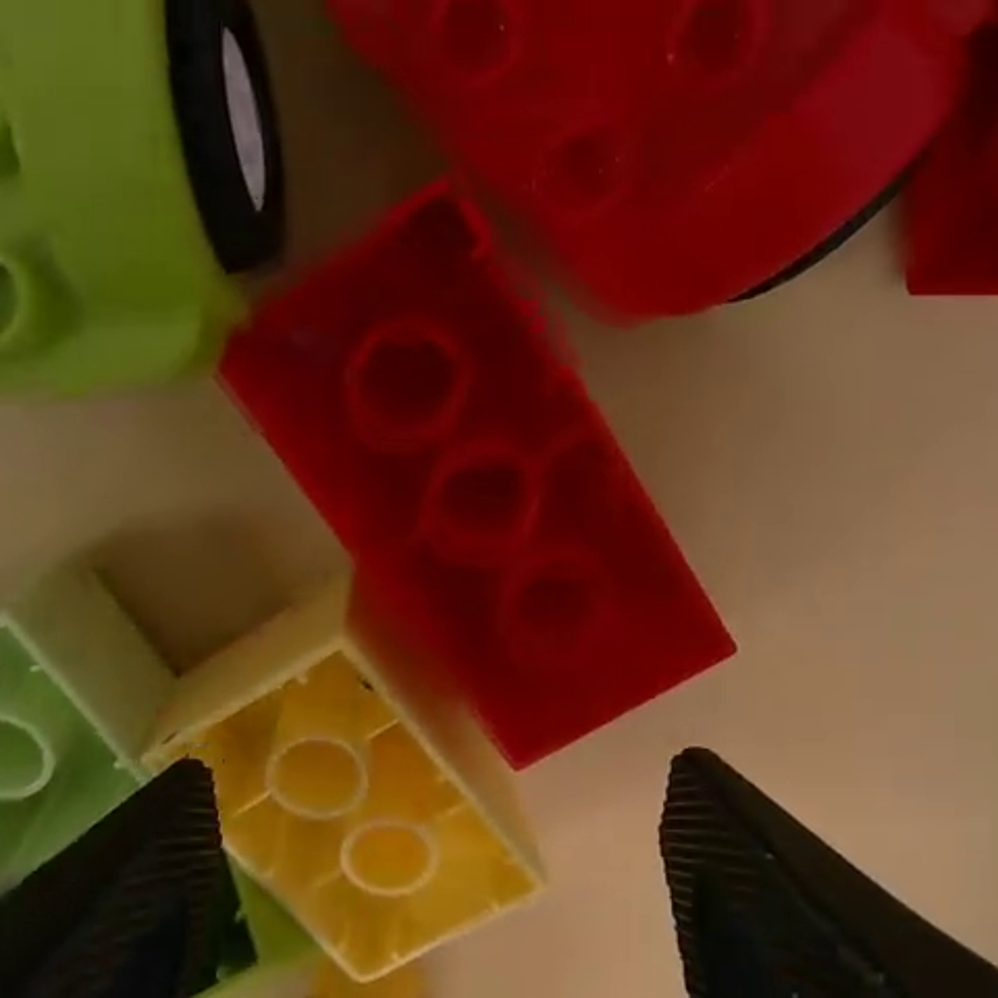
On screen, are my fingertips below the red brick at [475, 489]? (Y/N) Y
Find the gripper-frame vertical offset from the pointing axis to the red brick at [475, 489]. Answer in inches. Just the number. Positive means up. 1.3
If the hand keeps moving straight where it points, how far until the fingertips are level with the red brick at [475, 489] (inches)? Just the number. 0.7
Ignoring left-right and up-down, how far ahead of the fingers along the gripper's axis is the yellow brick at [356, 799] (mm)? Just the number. 10
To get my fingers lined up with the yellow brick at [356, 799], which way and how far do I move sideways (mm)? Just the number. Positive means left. 12
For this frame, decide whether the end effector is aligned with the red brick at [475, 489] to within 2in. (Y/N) Y
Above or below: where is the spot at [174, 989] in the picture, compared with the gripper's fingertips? below
